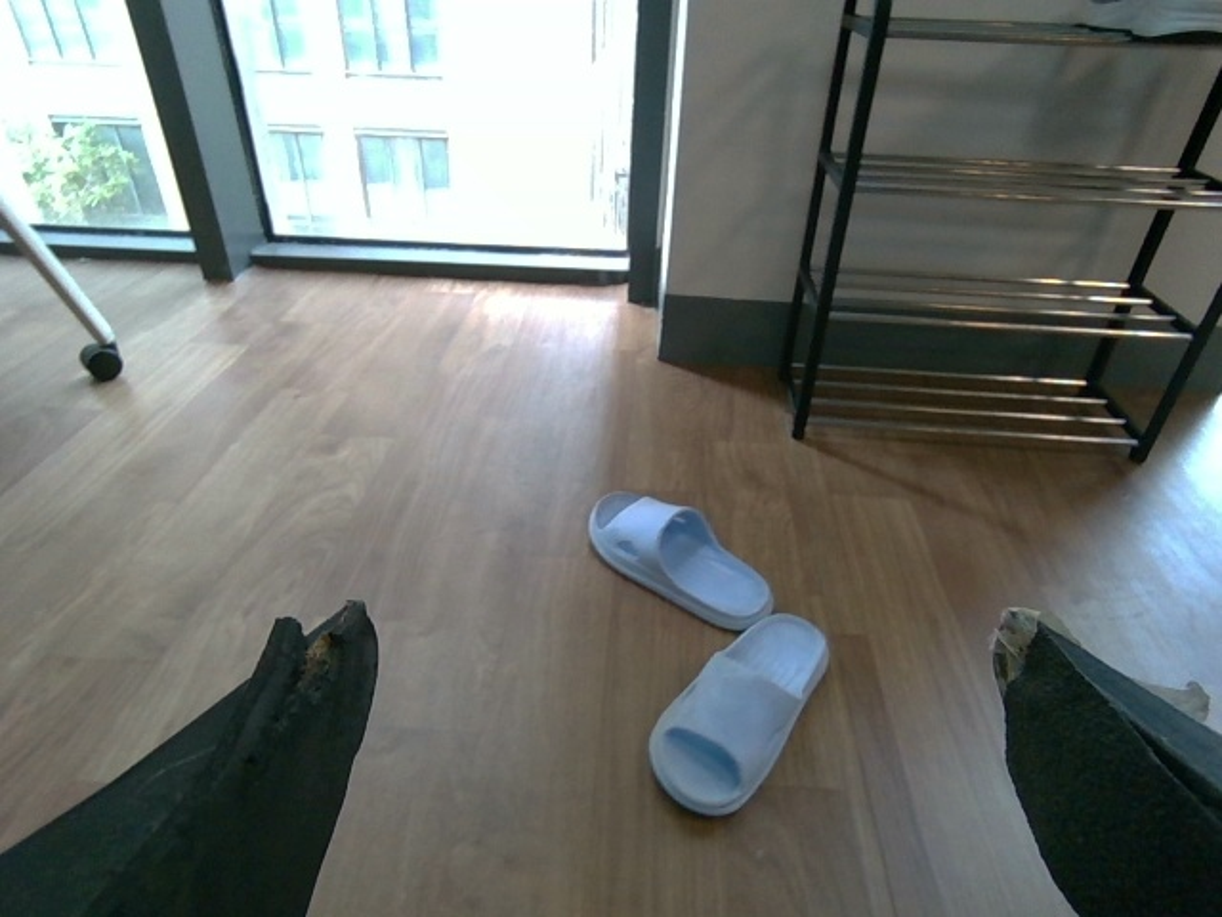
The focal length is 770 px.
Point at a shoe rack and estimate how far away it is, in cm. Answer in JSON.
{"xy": [990, 405], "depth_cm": 118.9}
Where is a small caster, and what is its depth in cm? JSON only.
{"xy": [100, 358], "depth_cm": 120.4}
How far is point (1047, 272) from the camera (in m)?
1.16
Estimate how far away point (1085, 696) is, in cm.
8.1
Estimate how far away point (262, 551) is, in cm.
86.7
